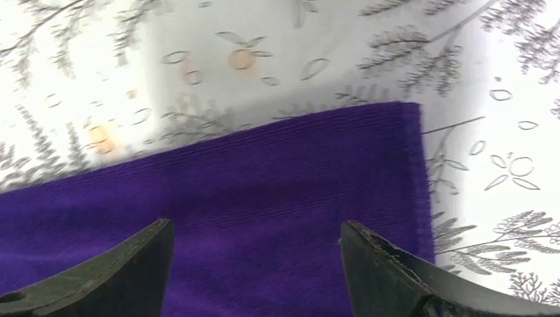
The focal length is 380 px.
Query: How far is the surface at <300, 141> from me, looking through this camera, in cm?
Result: 16.0 centimeters
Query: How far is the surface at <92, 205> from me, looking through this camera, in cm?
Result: 18.4 centimeters
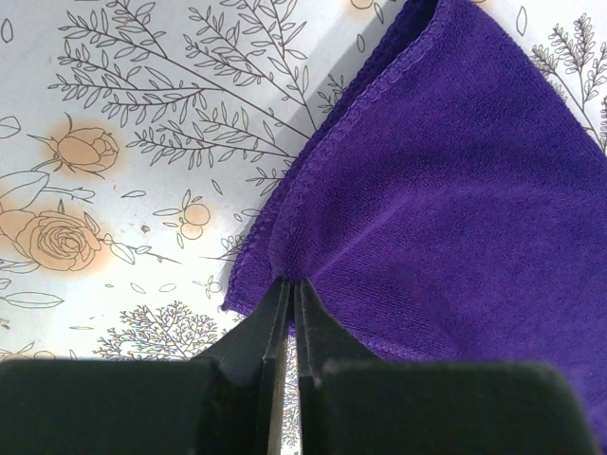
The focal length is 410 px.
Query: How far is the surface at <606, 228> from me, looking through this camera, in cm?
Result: 20.4 centimeters
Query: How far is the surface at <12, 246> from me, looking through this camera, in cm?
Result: 15.0 centimeters
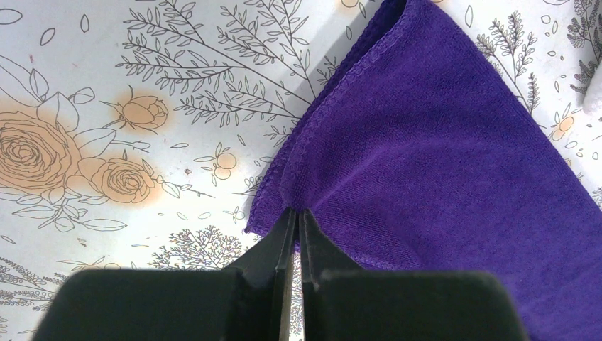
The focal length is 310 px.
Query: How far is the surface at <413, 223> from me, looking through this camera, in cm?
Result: 20.5 centimeters
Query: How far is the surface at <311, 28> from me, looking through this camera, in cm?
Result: 13.7 centimeters
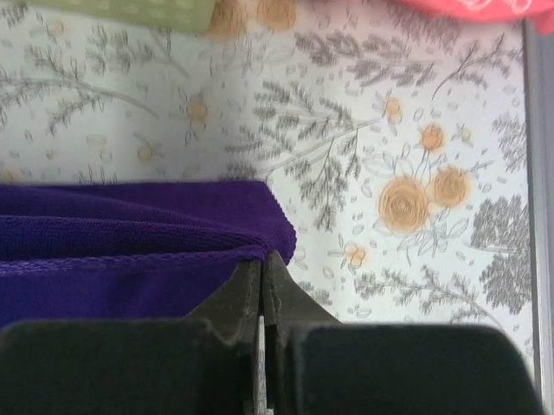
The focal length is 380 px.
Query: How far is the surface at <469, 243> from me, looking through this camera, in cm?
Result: 28.3 centimeters
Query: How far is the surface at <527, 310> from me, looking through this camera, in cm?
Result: 29.4 centimeters
